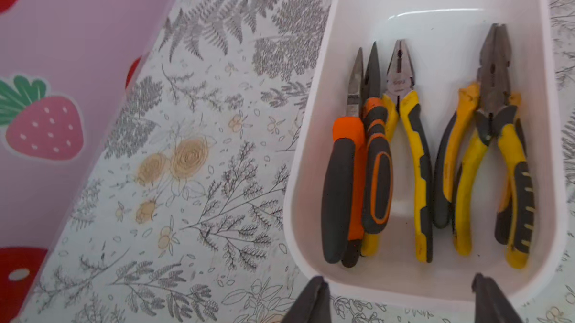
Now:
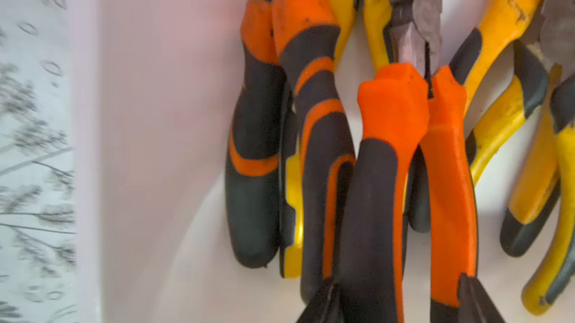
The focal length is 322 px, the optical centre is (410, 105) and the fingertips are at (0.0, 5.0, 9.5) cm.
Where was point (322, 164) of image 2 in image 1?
[374, 154]
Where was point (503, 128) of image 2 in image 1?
[472, 150]
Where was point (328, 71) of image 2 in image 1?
[381, 125]
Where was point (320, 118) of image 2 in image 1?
[374, 138]
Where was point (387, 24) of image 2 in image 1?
[409, 112]
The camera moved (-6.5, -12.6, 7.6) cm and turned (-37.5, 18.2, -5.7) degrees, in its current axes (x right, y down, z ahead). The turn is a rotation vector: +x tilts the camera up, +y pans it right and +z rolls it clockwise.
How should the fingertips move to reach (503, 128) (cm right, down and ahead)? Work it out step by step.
In image 1: (472, 150)
Lens distortion: small
Without the rotation = (472, 150) rotated by (37.5, -18.2, 5.7) degrees = (373, -77)
Parallax in y = -77 - 128 = -205 px
Pixels from centre = -77 - 105 = -182 px
Depth = (focal length * move down - pixels from centre * move ahead) / parallax = (322 * (-12.6) - (-182) * 7.6) / (-205) = (-4057.2 - (-1383.2)) / (-205) = -2674 / (-205) = 13.0 cm
Right of the camera = (x - centre x) * depth / focal length = (503 - 410) * 13.0 / 322 = 3.8 cm
Down from the camera = (y - centre y) * depth / focal length = (128 - 105) * 13.0 / 322 = 0.9 cm
From the fingertips = (right, down, depth) - fingertips = (3.8, 0.9, 13.0) - (0.0, 5.0, 9.5) = (3.8, -4.1, 3.5) cm
Would closing now pinch that exact spot? no
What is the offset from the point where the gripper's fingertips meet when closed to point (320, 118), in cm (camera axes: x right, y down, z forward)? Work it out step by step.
In image 1: (374, 138)
Lens distortion: small
Without the rotation = (374, 138) rotated by (37.5, -18.2, 5.7) degrees = (250, -117)
Parallax in y = -117 - 118 = -235 px
Pixels from centre = -117 - 105 = -222 px
Depth = (focal length * move down - pixels from centre * move ahead) / parallax = (322 * (-12.6) - (-222) * 7.6) / (-235) = (-4057.2 - (-1687.2)) / (-235) = -2370 / (-235) = 10.1 cm
Right of the camera = (x - centre x) * depth / focal length = (320 - 410) * 10.1 / 322 = -2.8 cm
Down from the camera = (y - centre y) * depth / focal length = (118 - 105) * 10.1 / 322 = 0.4 cm
From the fingertips = (right, down, depth) - fingertips = (-2.8, 0.4, 10.1) - (0.0, 5.0, 9.5) = (-2.8, -4.6, 0.6) cm
Would closing now pinch that exact spot? no
